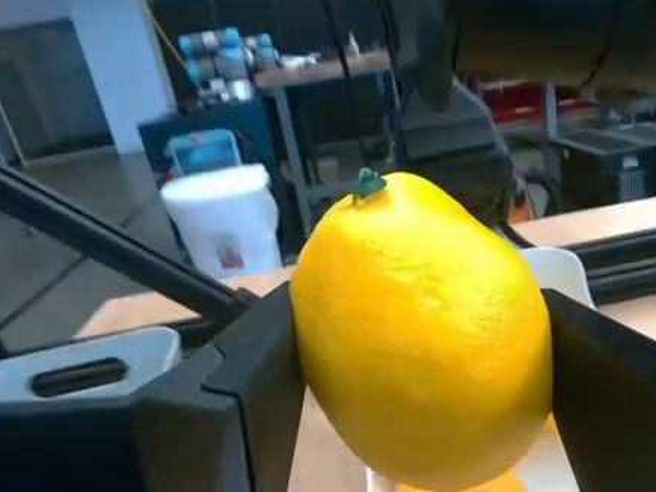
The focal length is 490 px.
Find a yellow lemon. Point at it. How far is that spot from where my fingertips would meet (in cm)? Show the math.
Where the fingertips would meet: at (433, 305), depth ~ 10.9 cm
Yellow lemon: at (421, 332), depth ~ 7.7 cm
Forward = object depth - fingertip depth = 7.7 - 10.9 = -3.2 cm
Right of the fingertips ~ -0.5 cm
Down from the fingertips ~ -0.1 cm
Straight-line distance = sqrt(forward**2 + right**2 + down**2) = sqrt((-3.2)**2 + (-0.5)**2 + (-0.1)**2) = 3.2 cm
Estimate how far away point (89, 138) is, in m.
4.418
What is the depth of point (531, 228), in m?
0.523
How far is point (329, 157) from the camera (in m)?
2.804
